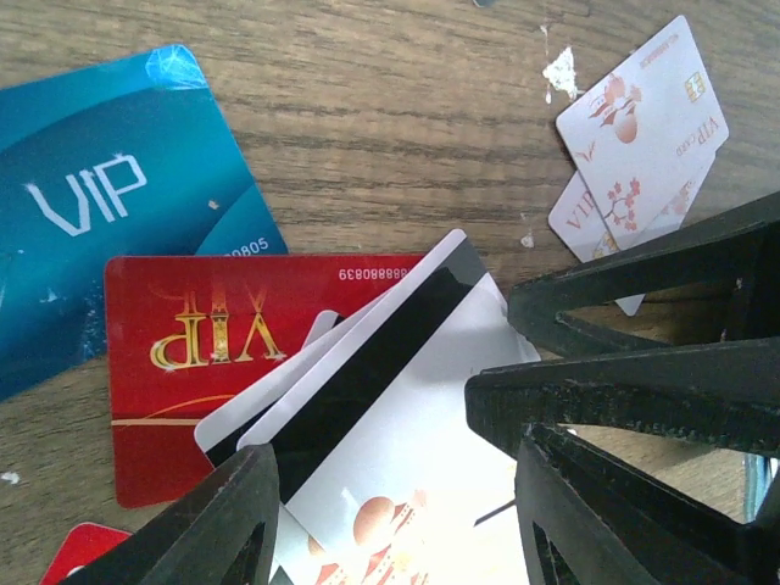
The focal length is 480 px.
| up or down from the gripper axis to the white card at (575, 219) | up |
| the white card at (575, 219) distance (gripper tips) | 10.9 cm |
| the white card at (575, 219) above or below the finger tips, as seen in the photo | above |
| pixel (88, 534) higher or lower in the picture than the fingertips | lower |
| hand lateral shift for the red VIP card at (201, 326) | 4.5 cm to the left |
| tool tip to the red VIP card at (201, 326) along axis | 2.4 cm |
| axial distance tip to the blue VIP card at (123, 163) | 3.2 cm |
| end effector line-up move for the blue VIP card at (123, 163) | 5.9 cm to the left and 5.5 cm up |
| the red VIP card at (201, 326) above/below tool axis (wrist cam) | 2.0 cm up |
